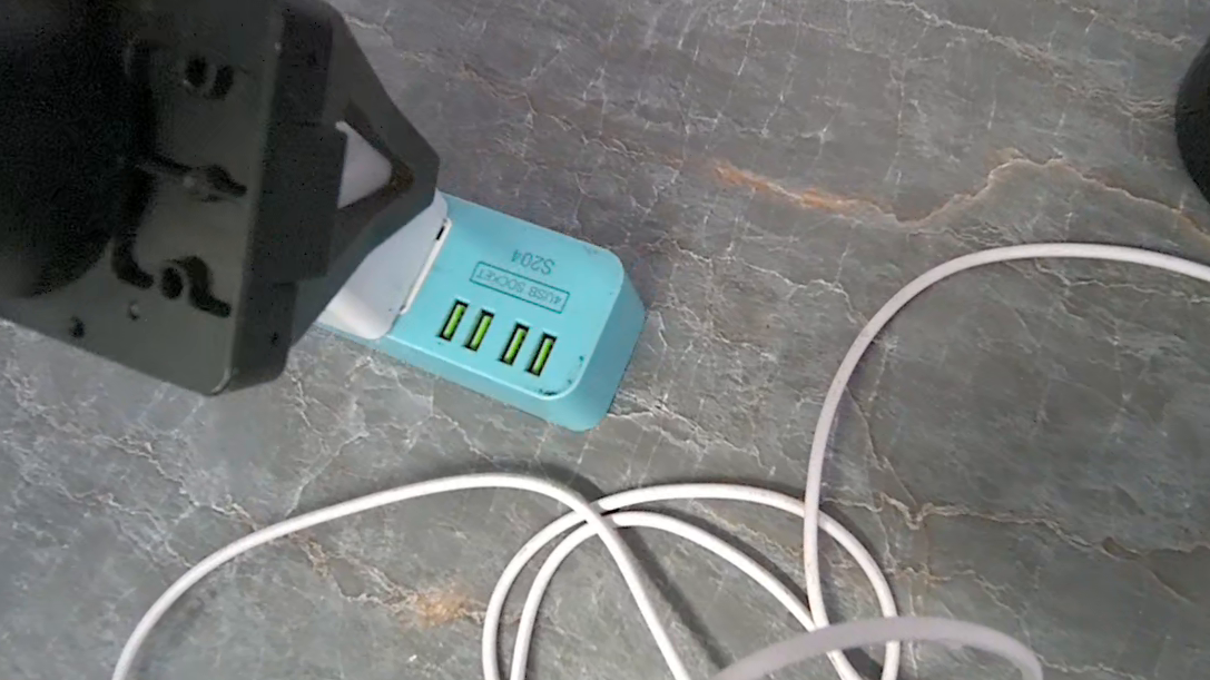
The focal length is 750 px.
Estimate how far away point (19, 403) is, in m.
0.27
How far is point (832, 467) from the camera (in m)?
0.23
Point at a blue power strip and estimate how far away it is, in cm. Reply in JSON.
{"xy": [520, 322], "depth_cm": 22.3}
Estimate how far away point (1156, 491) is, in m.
0.22
